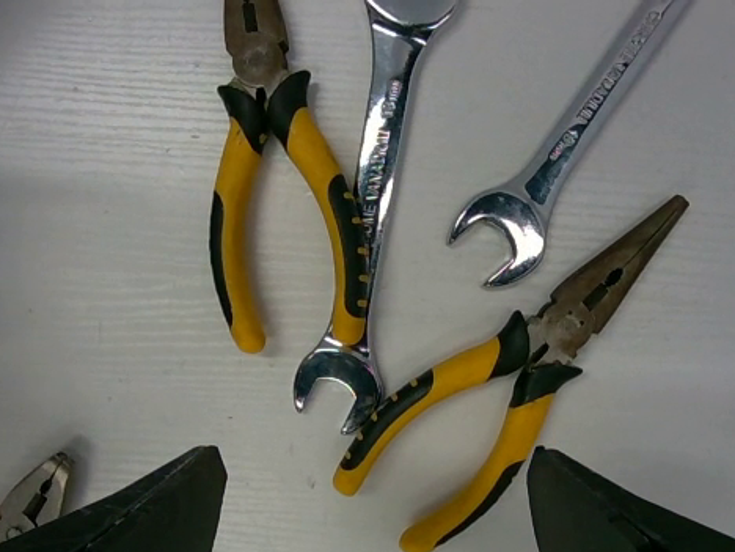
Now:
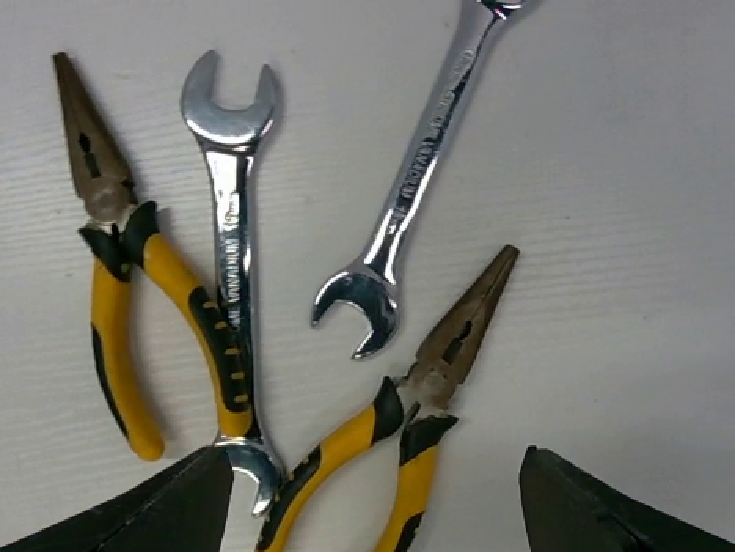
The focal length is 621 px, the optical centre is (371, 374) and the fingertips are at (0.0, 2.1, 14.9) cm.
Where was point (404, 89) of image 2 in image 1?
[605, 2]
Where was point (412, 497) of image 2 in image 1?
[517, 444]
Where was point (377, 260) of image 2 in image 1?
[534, 185]
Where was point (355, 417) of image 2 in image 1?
[476, 347]
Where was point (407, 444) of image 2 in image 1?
[524, 386]
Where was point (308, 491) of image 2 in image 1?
[411, 415]
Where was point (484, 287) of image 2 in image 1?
[643, 236]
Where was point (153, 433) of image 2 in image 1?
[256, 324]
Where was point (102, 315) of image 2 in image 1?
[230, 185]
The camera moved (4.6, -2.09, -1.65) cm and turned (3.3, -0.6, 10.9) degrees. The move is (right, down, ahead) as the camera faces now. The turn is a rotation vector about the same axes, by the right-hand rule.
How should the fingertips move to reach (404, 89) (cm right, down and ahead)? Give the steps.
Same point in image 1: (605, 2)
Lens distortion: small
With the camera's turn undone = (605, 2) rotated by (-3.3, 0.6, -10.9) degrees = (535, 11)
Shift in x = 535 - 404 = 131 px
Pixels from centre = 535 - 371 = 164 px
Depth = (focal length · move right - pixels from centre · move ahead) / shift = (621 · 4.6 - 164 · (-1.65)) / 131 = (2856.6 - (-270.6)) / 131 = 3127.2 / 131 = 23.9 cm
Right of the camera = (x - centre x) · depth / focal length = (404 - 371) · 23.9 / 621 = 1.3 cm
Down from the camera = (y - centre y) · depth / focal length = (89 - 374) · 23.9 / 621 = -11.0 cm
Offset = (right, down, depth) - fingertips = (1.3, -11.0, 23.9) - (0.0, 2.1, 14.9) = (1.3, -13.1, 9.0) cm
Between the fingers? no
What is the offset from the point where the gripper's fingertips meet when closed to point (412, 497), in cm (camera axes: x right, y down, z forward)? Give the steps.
Same point in image 1: (517, 444)
Lens distortion: small
With the camera's turn undone = (517, 444) rotated by (-3.3, 0.6, -10.9) degrees = (539, 451)
Shift in x = 539 - 412 = 127 px
Pixels from centre = 539 - 371 = 168 px
Depth = (focal length · move right - pixels from centre · move ahead) / shift = (621 · 4.6 - 168 · (-1.65)) / 127 = (2856.6 - (-277.2)) / 127 = 3133.8 / 127 = 24.7 cm
Right of the camera = (x - centre x) · depth / focal length = (412 - 371) · 24.7 / 621 = 1.6 cm
Down from the camera = (y - centre y) · depth / focal length = (497 - 374) · 24.7 / 621 = 4.9 cm
Offset = (right, down, depth) - fingertips = (1.6, 4.9, 24.7) - (0.0, 2.1, 14.9) = (1.6, 2.8, 9.8) cm
Between the fingers? no
